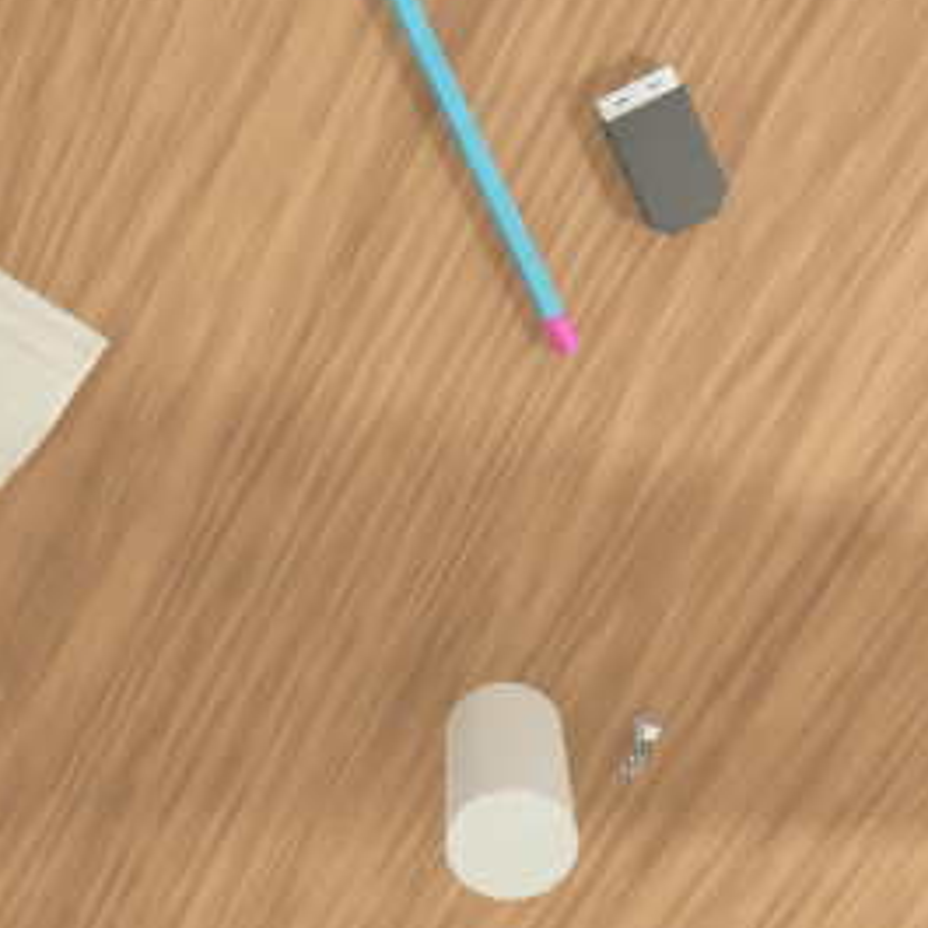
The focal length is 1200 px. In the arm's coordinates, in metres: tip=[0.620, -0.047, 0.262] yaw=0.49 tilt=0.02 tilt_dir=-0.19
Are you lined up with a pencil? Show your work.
Pencil: pixel (478, 159)
Spot straight below the gripper: (455, 185)
Error right in the picture: about 0.006 m
Error up in the picture: about 0.008 m
Picture right, in the arm's axes = (cos(yaw), sin(yaw)) = (cos(0.49), sin(0.49)) = (0.882, 0.471)
Picture up, in the arm's axes = (-sin(yaw), cos(yaw)) = (-0.471, 0.882)
Move = error right * picture right + error up * picture up = 0.006 * (0.882, 0.471) + 0.008 * (-0.471, 0.882) = (0.002, 0.010) m
Goal = tip + move = (0.620, -0.047) + (0.002, 0.010) = (0.622, -0.037) m
Length of the move = sqrt(0.002^2 + 0.010^2) = 0.010 m
Lined up (within 0.02 m)? 0.010 < 0.02, so yes
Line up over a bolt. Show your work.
Bolt: pixel (642, 744)
Spot straight below the gripper: (455, 185)
Error right in the picture: about 0.066 m
Error up in the picture: about -0.187 m
Picture right, in the arm's axes = (cos(yaw), sin(yaw)) = (cos(0.49), sin(0.49)) = (0.882, 0.471)
Picture up, in the arm's axes = (-sin(yaw), cos(yaw)) = (-0.471, 0.882)
Move = error right * picture right + error up * picture up = 0.066 * (0.882, 0.471) + (-0.187) * (-0.471, 0.882) = (0.146, -0.134) m
Goal = tip + move = (0.620, -0.047) + (0.146, -0.134) = (0.766, -0.181) m
Length of the move = sqrt(0.146^2 + (-0.134)^2) = 0.198 m
Lined up to begin with (within 0.02 m)? 0.198 >= 0.02, so no
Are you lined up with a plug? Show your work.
Plug: pixel (663, 152)
Spot straight below the gripper: (455, 185)
Error right in the picture: about 0.058 m
Error up in the picture: about 0.012 m
Picture right, in the arm's axes = (cos(yaw), sin(yaw)) = (cos(0.49), sin(0.49)) = (0.882, 0.471)
Picture up, in the arm's axes = (-sin(yaw), cos(yaw)) = (-0.471, 0.882)
Move = error right * picture right + error up * picture up = 0.058 * (0.882, 0.471) + 0.012 * (-0.471, 0.882) = (0.046, 0.038) m
Goal = tip + move = (0.620, -0.047) + (0.046, 0.038) = (0.666, -0.009) m
Length of the move = sqrt(0.046^2 + 0.038^2) = 0.060 m
Lined up (within 0.02 m)? 0.060 >= 0.02, so no
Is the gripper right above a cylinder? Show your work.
Cylinder: pixel (509, 793)
Spot straight below the gripper: (455, 185)
Error right in the picture: about 0.018 m
Error up in the picture: about -0.168 m
Picture right, in the arm's axes = (cos(yaw), sin(yaw)) = (cos(0.49), sin(0.49)) = (0.882, 0.471)
Picture up, in the arm's axes = (-sin(yaw), cos(yaw)) = (-0.471, 0.882)
Move = error right * picture right + error up * picture up = 0.018 * (0.882, 0.471) + (-0.168) * (-0.471, 0.882) = (0.095, -0.140) m
Goal = tip + move = (0.620, -0.047) + (0.095, -0.140) = (0.715, -0.187) m
Length of the move = sqrt(0.095^2 + (-0.140)^2) = 0.169 m
Lined up (within 0.02 m)? 0.169 >= 0.02, so no
